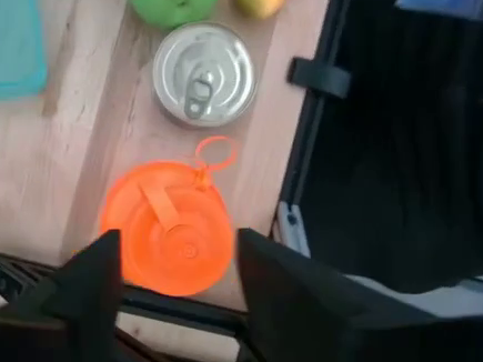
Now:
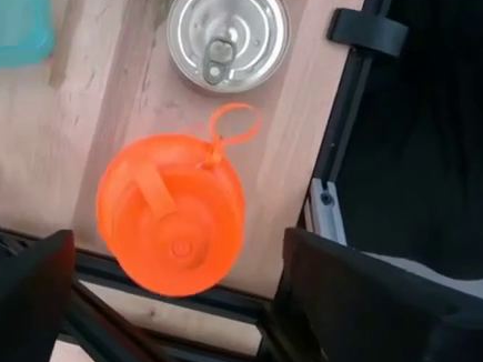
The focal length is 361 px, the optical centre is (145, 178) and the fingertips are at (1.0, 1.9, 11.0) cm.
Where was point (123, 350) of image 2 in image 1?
[124, 355]
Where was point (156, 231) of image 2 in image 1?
[164, 241]
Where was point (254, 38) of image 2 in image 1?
[227, 80]
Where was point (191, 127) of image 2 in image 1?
[173, 155]
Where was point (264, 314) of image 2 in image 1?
[242, 327]
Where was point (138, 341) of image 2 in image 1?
[135, 347]
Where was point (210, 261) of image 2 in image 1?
[209, 265]
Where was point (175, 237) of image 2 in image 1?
[183, 244]
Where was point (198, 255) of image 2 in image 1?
[201, 260]
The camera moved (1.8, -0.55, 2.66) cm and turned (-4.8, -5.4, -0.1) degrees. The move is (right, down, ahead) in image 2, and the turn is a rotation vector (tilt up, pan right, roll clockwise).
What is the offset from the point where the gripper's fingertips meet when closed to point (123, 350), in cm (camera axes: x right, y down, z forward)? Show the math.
Same point in image 1: (124, 355)
Lens distortion: small
Corrected for the turn = (124, 355) rotated by (4.8, 5.4, 0.1) degrees = (158, 319)
Disparity in x = 158 - 123 = 35 px
Pixels from centre = 158 - 145 = 13 px
Depth = (focal length * move right - pixels from centre * move ahead) / disparity = (361 * 1.8 - 13 * 2.66) / 35 = (649.8 - 34.58) / 35 = 615.22 / 35 = 17.6 cm
Right of the camera = (x - centre x) * depth / focal length = (123 - 145) * 17.6 / 361 = -1.1 cm
Down from the camera = (y - centre y) * depth / focal length = (350 - 178) * 17.6 / 361 = 8.4 cm
From the fingertips = (right, down, depth) - fingertips = (-1.1, 8.4, 17.6) - (1.0, 1.9, 11.0) = (-2.1, 6.5, 6.6) cm
Would closing now pinch that exact spot? no
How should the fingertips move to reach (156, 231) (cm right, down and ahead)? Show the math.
Same point in image 1: (164, 241)
Lens distortion: small
Corrected for the turn = (164, 241) rotated by (4.8, 5.4, 0.1) degrees = (198, 211)
Disparity in x = 198 - 156 = 42 px
Pixels from centre = 198 - 145 = 53 px
Depth = (focal length * move right - pixels from centre * move ahead) / disparity = (361 * 1.8 - 53 * 2.66) / 42 = (649.8 - 140.98) / 42 = 508.82 / 42 = 12.1 cm
Right of the camera = (x - centre x) * depth / focal length = (156 - 145) * 12.1 / 361 = 0.4 cm
Down from the camera = (y - centre y) * depth / focal length = (231 - 178) * 12.1 / 361 = 1.8 cm
From the fingertips = (right, down, depth) - fingertips = (0.4, 1.8, 12.1) - (1.0, 1.9, 11.0) = (-0.6, -0.1, 1.1) cm
Would closing now pinch that exact spot? maybe
